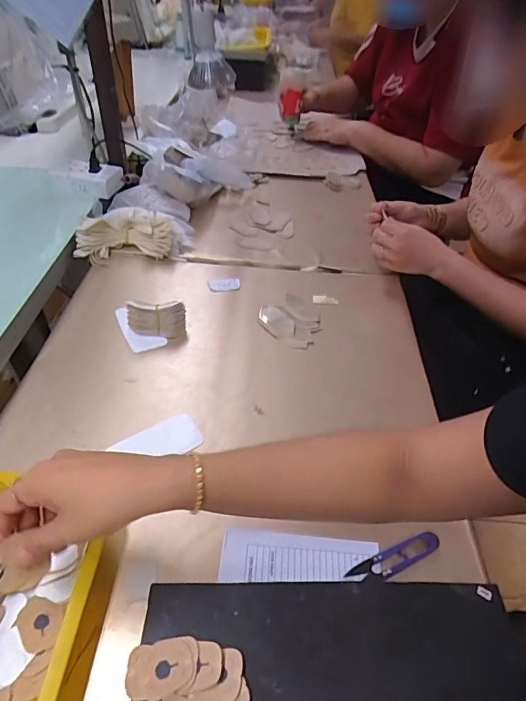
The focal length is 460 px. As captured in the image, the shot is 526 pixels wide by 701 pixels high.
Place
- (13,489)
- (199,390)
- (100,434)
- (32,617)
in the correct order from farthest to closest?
1. (199,390)
2. (100,434)
3. (32,617)
4. (13,489)

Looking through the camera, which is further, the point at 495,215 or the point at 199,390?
the point at 495,215

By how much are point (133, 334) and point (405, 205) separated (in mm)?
508

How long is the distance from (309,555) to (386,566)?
0.075 m

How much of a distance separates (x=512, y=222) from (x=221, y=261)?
1.493ft

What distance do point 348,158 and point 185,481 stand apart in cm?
104.9

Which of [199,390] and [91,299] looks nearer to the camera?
[199,390]

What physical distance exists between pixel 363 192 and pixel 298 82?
394mm

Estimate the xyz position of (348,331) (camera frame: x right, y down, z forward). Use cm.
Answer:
(12.6, -2.8, 67.0)

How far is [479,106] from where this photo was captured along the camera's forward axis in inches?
28.91

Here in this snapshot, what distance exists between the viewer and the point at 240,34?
1.620m

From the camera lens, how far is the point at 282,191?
3.238ft

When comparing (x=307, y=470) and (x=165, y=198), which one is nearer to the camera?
(x=307, y=470)

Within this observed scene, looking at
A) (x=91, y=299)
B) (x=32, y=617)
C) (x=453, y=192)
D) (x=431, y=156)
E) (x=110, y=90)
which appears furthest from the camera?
(x=453, y=192)

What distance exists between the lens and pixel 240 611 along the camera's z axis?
374mm

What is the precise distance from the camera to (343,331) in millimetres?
668

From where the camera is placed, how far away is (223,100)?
4.627 ft

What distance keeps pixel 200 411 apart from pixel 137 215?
39.6cm

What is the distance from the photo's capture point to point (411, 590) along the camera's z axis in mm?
394

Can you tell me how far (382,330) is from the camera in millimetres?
677

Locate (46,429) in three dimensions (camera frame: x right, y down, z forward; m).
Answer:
(-0.251, 0.091, 0.528)

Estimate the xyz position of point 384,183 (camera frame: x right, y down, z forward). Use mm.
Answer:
(306, -420, 1145)

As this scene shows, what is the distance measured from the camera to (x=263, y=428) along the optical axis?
21.29 inches
